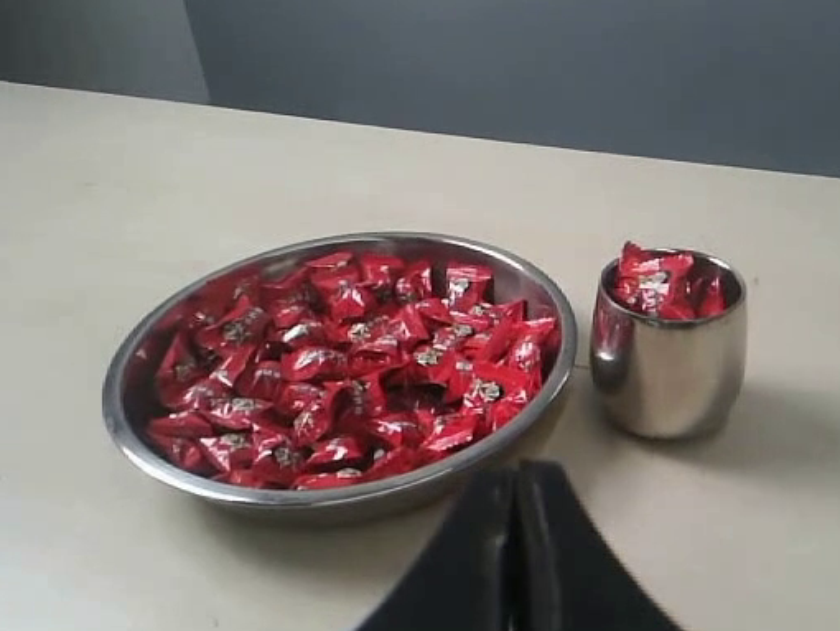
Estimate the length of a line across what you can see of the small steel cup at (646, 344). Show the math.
Actual span: about 7.1 cm
Edge pixels: (590, 344), (745, 344)
Apparent span = 745 - 590 = 155 px
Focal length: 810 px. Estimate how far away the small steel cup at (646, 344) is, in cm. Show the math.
Distance from the camera = focal length * actual span / apparent span = 810 * 7.1 / 155 = 37.1 cm
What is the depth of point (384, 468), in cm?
34.4
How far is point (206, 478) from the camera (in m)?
0.357
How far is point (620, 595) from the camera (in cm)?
8.1
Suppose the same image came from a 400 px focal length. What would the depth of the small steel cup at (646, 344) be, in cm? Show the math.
Distance from the camera = focal length * actual span / apparent span = 400 * 7.1 / 155 = 18.3 cm
